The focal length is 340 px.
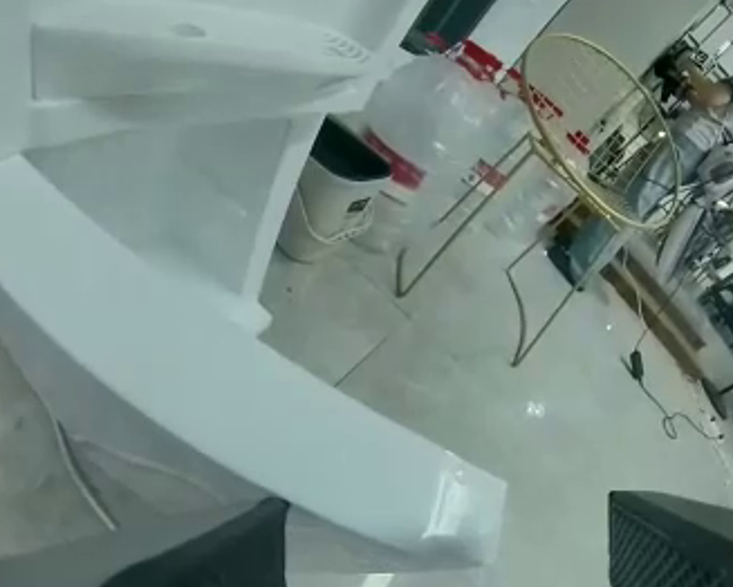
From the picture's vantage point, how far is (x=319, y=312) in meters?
0.686

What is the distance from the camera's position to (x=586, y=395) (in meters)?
0.913

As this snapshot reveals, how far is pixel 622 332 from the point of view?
4.723 feet

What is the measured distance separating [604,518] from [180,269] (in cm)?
104.9

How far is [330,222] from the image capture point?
2.185 ft

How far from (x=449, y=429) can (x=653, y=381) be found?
4.696 feet

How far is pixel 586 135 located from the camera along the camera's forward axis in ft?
3.926

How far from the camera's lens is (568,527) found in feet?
1.794

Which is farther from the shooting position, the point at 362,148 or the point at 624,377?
the point at 624,377

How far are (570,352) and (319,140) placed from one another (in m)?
1.029

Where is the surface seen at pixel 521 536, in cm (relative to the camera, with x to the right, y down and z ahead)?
(28.1, 46.9, 50.2)

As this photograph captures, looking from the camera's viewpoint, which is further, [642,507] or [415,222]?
[415,222]

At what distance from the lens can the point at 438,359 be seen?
2.426ft

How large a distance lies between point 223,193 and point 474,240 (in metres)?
0.986

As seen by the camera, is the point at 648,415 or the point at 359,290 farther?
the point at 648,415

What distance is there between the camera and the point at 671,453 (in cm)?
93.0

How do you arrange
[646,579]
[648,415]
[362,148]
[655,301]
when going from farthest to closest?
[655,301] → [648,415] → [362,148] → [646,579]

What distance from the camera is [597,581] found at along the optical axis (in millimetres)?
467

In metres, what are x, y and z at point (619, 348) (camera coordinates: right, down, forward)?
(1.179, 0.237, 1.291)

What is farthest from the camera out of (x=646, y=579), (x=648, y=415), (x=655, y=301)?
(x=655, y=301)

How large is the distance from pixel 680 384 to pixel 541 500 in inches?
71.01

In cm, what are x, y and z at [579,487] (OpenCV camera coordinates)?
(51.1, 47.8, 64.0)

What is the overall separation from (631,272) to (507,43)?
5.662ft
